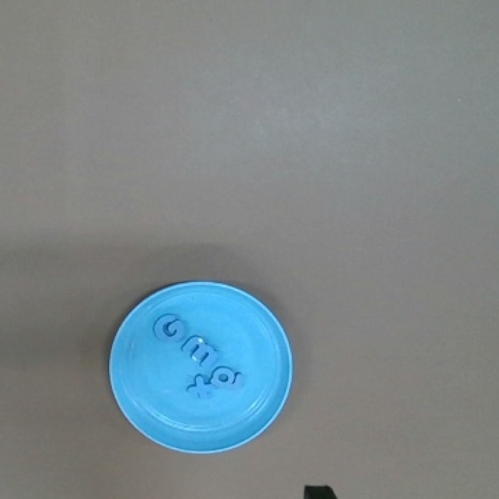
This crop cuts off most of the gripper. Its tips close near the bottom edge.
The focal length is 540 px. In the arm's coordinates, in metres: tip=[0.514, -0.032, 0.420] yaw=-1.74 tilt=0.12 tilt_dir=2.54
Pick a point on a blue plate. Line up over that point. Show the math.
Blue plate: pixel (201, 354)
Spot straight below the gripper: (187, 267)
Gap right in the picture ≈ 0.014 m
Gap up in the picture ≈ -0.096 m
Picture right, in the arm's axes = (cos(yaw), sin(yaw)) = (cos(-1.74), sin(-1.74)) = (-0.168, -0.986)
Picture up, in the arm's axes = (-sin(yaw), cos(yaw)) = (0.986, -0.168)
Move = gap right × picture right + gap up × picture up = 0.014 × (-0.168, -0.986) + (-0.096) × (0.986, -0.168) = (-0.097, 0.002) m
Goal = tip + move = (0.514, -0.032) + (-0.097, 0.002) = (0.417, -0.030) m
Distance to move = √((-0.097)² + 0.002²) = 0.097 m
Lined up already (within 0.02 m)? 0.097 ≥ 0.02, so no
